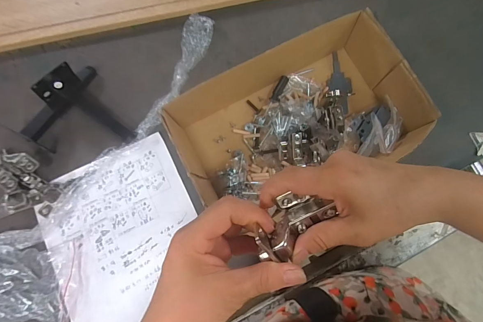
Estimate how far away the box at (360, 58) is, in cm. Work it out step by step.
Edges: (186, 174), (409, 66)
Actual size ≈ 37.7 cm
Apparent size = sqrt((409 - 186)^2 + (174 - 66)^2) = 248 px
Focal length ≈ 290 px
Distance = focal length * actual size / apparent size = 290 * 37.7 / 248 = 44.1 cm
